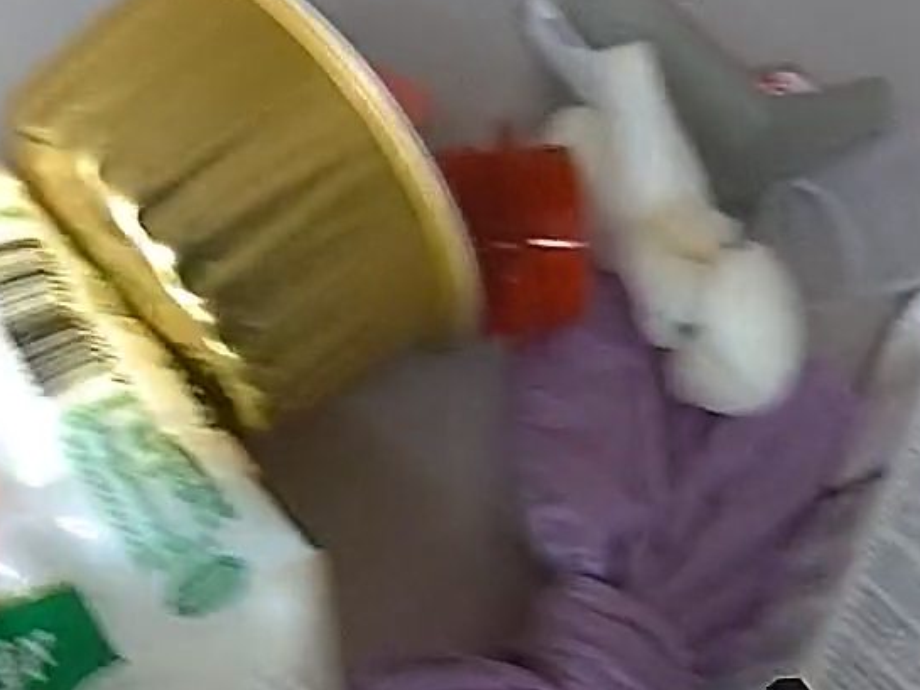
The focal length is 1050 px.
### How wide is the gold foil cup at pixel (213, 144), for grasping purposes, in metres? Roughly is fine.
Around 0.04 m.

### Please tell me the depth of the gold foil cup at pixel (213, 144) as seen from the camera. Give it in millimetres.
Around 126 mm.

